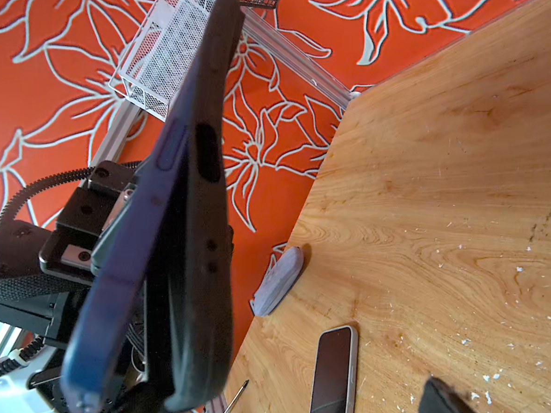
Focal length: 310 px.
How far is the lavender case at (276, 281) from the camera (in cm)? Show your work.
True size ≈ 16.9 cm
Endpoints: (253, 313), (301, 249)
Size in pixels = √((301 - 253)² + (313 - 249)²) = 80 px
Depth = focal length · true size / size in pixels = 310 · 16.9 / 80 = 65.5 cm
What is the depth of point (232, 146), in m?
0.744
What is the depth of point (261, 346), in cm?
62.1
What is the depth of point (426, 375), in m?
0.301
